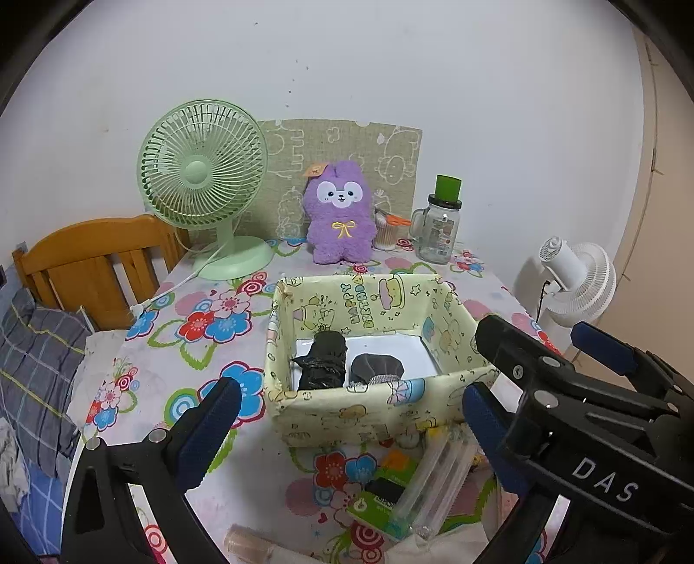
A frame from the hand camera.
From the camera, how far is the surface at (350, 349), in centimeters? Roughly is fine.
Its depth is about 33 centimeters.
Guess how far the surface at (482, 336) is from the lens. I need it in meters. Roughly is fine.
I'd estimate 0.11 meters.
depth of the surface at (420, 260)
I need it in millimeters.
Somewhere near 565 millimeters.
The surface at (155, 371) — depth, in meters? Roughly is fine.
I'd say 0.28 meters.
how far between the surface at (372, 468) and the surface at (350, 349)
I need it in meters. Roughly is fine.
0.15 meters
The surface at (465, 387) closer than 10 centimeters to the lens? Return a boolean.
False
